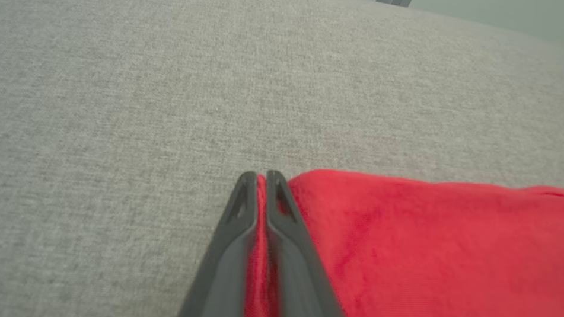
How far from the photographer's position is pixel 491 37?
0.761ft

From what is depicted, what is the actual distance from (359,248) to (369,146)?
0.05 metres

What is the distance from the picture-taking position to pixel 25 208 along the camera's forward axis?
83 millimetres

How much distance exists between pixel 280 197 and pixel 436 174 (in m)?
0.07

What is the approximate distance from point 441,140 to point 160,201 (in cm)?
12.6

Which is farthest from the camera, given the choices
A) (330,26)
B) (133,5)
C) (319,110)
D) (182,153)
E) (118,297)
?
(330,26)

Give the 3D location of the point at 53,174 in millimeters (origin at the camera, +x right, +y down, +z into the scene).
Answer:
(-80, 6, 91)

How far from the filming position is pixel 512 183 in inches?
5.22

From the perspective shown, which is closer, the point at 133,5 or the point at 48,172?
the point at 48,172

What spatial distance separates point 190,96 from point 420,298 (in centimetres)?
11.5

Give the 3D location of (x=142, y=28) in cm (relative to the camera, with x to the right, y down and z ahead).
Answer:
(-7.7, -7.2, 15.2)

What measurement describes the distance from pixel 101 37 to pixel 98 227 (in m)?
0.11

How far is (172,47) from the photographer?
145 millimetres

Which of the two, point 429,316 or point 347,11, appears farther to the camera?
point 347,11

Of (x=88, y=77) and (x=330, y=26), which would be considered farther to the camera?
(x=330, y=26)

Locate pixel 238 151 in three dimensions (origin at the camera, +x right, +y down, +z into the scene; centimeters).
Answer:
(-1.7, -0.3, 11.3)

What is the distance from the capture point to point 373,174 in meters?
0.12

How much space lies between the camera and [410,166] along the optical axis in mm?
127

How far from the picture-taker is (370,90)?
0.501ft

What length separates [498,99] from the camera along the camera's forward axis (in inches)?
6.80

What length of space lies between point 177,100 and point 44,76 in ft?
0.20

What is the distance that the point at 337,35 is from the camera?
0.603ft

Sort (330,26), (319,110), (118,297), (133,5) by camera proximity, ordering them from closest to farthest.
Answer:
1. (118,297)
2. (319,110)
3. (133,5)
4. (330,26)
